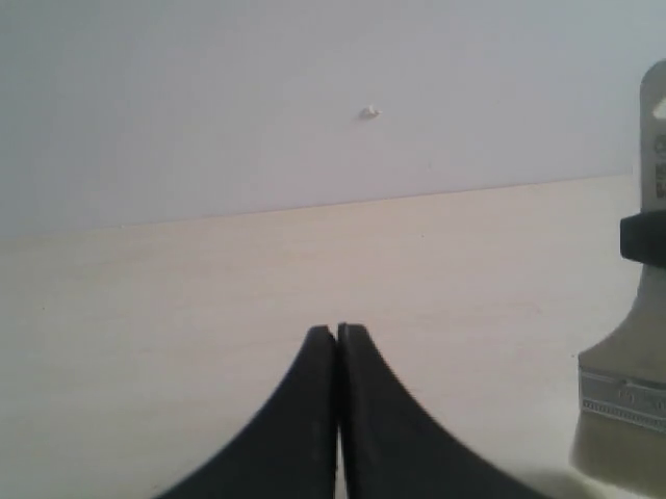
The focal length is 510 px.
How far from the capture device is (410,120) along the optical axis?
67.8 cm

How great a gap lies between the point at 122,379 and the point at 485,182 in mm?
535

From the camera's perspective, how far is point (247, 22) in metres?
0.597

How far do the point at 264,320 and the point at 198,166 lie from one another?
275 millimetres

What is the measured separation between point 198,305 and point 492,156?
0.447 meters

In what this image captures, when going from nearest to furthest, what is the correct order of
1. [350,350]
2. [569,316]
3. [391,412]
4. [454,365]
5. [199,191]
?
[391,412]
[350,350]
[454,365]
[569,316]
[199,191]

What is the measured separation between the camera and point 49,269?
0.611m

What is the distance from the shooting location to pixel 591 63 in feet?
2.187

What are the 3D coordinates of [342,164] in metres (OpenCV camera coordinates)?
(0.016, -0.084, 0.699)

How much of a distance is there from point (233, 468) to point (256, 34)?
1.974ft

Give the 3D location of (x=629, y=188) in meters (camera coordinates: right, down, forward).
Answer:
(0.409, -0.052, 0.711)

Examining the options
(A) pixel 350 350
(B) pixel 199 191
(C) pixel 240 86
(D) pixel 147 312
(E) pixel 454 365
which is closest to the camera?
(A) pixel 350 350

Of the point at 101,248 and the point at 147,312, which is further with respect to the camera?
the point at 101,248

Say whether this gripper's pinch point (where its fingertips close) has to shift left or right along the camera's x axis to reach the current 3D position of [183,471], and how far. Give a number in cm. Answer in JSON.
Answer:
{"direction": "left", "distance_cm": 10.1}

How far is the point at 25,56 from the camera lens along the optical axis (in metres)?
0.590

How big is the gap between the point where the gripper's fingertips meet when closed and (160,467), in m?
0.291

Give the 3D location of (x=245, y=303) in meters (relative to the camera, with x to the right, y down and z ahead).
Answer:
(-0.088, 0.078, 0.521)

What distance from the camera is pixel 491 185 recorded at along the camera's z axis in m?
0.740

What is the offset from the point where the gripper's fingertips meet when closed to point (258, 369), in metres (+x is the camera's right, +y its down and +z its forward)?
(-0.063, 0.089, 0.312)

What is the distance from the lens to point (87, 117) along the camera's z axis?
63.1cm

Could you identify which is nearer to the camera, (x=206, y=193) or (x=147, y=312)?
(x=147, y=312)

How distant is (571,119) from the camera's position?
702mm

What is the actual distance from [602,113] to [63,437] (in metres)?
0.719

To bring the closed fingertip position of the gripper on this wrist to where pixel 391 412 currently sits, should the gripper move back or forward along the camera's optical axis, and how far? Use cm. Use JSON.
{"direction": "back", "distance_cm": 4.0}

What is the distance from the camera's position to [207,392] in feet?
1.351

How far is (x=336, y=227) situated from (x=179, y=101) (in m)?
0.250

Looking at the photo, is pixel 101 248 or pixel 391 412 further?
pixel 101 248
